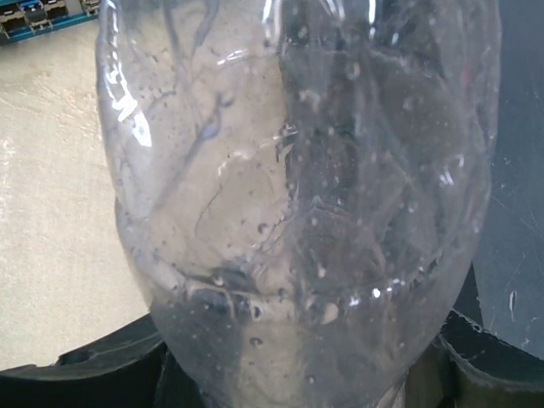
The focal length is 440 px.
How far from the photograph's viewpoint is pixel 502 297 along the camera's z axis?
34.3 cm

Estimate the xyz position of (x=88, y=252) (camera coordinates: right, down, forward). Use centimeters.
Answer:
(-12.0, 3.2, 31.4)

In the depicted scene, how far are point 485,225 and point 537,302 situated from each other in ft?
0.259

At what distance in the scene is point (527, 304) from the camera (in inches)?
13.54

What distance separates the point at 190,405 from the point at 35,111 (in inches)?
12.13

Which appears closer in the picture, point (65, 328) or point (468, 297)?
point (65, 328)

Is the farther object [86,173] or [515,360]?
[86,173]

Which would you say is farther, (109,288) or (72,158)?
(72,158)

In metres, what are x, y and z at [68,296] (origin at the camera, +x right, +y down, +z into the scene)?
(-0.128, 0.059, 0.304)

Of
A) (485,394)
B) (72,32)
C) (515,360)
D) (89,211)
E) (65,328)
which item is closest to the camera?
(485,394)

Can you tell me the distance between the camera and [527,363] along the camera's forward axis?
0.066 metres

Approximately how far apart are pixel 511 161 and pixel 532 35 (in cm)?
16.9

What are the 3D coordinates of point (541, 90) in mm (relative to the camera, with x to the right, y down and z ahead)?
(282, -119, 424)

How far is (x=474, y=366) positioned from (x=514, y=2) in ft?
1.727

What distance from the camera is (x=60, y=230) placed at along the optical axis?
317 millimetres

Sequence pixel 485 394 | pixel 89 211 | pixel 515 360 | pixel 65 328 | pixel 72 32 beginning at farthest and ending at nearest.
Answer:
1. pixel 72 32
2. pixel 89 211
3. pixel 65 328
4. pixel 515 360
5. pixel 485 394

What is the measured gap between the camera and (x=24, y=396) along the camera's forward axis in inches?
1.91

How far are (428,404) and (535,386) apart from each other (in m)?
0.040

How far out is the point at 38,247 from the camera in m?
0.311

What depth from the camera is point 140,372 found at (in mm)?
73

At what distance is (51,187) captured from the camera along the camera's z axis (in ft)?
1.067

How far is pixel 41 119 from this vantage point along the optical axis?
340 millimetres
